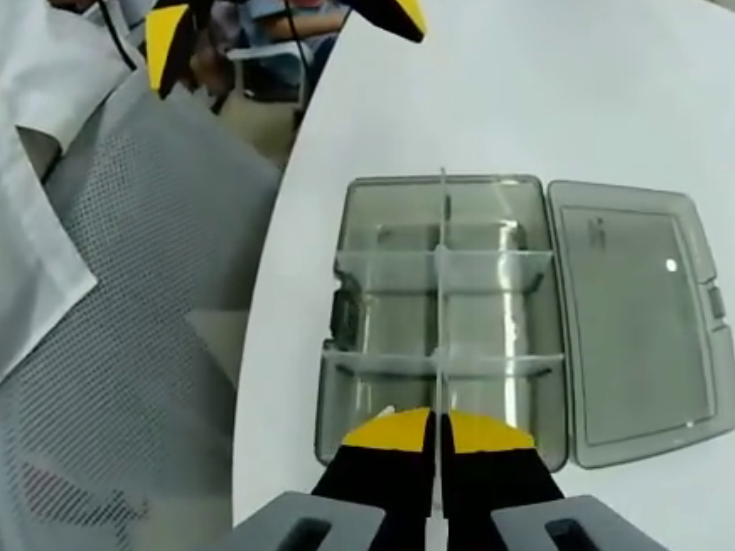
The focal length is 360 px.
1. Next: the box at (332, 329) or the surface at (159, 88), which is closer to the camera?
The nearer one is the surface at (159, 88).
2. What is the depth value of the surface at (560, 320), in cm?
Approximately 15.6 centimetres.
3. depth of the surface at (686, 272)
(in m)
The surface at (686, 272) sits about 0.156 metres away.
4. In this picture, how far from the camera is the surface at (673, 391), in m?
That's 0.135 metres.
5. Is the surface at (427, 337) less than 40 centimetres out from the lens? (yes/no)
yes
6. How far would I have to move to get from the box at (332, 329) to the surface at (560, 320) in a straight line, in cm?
Somewhere around 11.4 centimetres.
